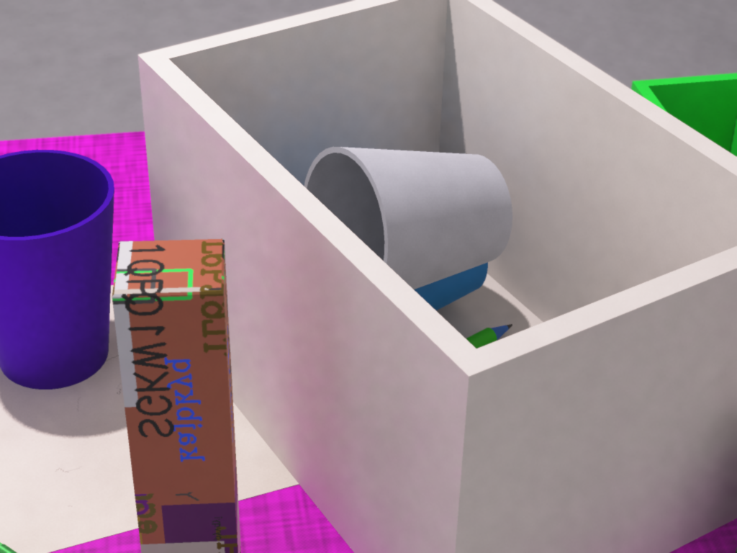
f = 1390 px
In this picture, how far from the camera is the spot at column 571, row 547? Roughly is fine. ~25 in
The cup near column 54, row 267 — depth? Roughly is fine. ~28 in
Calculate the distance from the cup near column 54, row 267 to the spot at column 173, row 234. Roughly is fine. ~3 in
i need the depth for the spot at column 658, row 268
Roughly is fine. ~28 in
